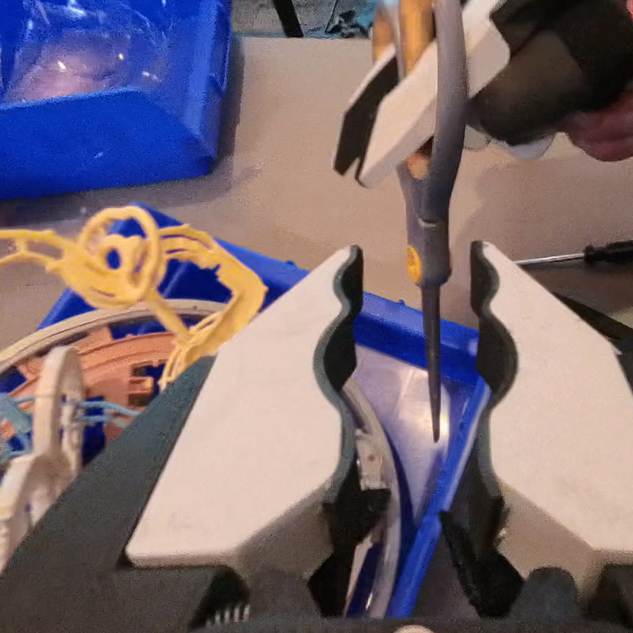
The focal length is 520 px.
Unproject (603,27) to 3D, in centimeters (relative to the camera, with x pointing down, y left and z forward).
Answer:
(-9.2, -9.0, 14.5)

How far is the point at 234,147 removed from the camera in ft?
1.433

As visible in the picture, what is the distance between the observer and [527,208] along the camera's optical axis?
34.4 cm

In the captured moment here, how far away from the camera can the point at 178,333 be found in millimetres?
194

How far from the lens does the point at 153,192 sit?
1.442 ft

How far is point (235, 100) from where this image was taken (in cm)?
45.6

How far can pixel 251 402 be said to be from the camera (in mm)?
88

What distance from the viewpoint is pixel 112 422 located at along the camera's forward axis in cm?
24.6

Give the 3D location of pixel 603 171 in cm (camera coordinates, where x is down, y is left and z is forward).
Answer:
(-10.6, -20.8, 33.7)

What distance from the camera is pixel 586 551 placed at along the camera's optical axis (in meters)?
0.058

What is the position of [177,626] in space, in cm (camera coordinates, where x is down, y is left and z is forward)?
(3.3, 1.4, 6.0)

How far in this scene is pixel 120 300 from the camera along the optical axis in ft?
0.600
